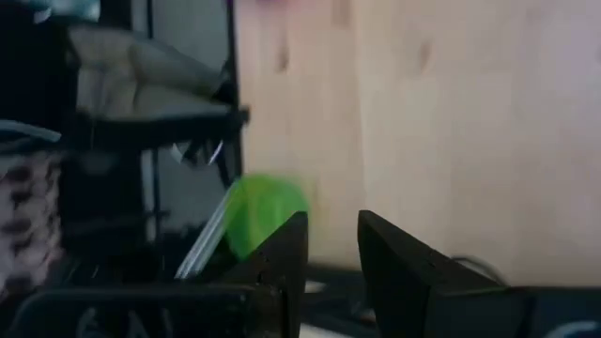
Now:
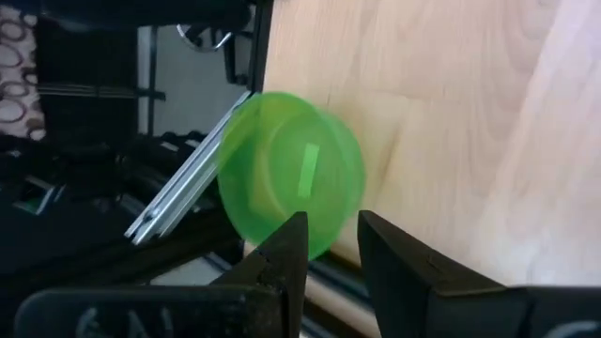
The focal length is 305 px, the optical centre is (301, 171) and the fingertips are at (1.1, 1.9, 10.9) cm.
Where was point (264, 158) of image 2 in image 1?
[253, 219]
